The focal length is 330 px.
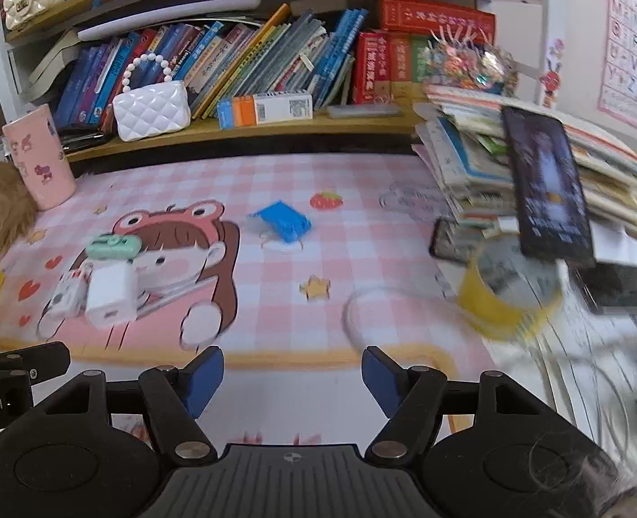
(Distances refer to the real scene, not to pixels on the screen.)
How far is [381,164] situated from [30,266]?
49.5 centimetres

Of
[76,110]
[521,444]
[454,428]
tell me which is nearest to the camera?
[521,444]

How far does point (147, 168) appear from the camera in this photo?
482mm

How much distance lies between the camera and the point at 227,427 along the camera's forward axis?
185mm

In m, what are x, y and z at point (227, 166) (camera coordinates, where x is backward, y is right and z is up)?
(-0.465, -0.131, 0.136)

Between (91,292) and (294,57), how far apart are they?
45.3 cm

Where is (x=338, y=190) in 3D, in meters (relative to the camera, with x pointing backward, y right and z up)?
(-0.403, 0.025, 0.083)

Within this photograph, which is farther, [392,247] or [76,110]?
[76,110]

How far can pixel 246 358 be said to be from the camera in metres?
0.226

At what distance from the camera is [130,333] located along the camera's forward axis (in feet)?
0.781

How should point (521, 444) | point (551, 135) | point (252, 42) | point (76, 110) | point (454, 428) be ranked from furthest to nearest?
point (76, 110), point (252, 42), point (551, 135), point (454, 428), point (521, 444)

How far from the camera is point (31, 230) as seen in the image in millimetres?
364

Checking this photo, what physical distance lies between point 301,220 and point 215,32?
372mm

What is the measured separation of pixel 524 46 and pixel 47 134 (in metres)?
0.774

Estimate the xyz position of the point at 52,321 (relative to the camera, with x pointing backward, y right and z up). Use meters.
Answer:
(-0.241, -0.251, -0.058)

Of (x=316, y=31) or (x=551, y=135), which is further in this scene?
(x=316, y=31)

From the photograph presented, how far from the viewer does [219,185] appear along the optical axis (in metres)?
0.419

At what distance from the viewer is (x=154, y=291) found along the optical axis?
0.274 metres

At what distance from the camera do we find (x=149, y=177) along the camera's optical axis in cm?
45.4

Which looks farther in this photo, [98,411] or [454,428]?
[454,428]

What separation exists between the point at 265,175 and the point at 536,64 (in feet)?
1.569

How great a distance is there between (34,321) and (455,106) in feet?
1.584

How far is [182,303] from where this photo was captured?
0.264 meters
